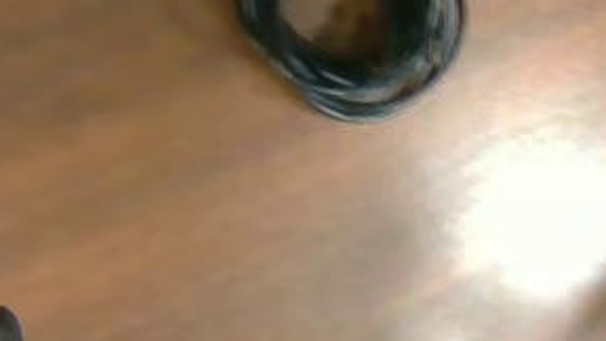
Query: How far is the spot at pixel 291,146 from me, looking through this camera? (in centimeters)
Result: 36.0 cm, roughly.
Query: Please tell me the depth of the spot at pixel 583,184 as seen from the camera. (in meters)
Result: The spot at pixel 583,184 sits about 0.443 m away.
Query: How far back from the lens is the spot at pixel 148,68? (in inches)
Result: The spot at pixel 148,68 sits about 12.9 in away.
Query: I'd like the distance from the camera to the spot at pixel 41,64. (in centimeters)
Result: Depth: 31.1 cm.
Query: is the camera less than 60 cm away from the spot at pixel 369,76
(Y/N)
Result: Y
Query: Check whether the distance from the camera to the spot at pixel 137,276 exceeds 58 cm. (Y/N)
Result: N
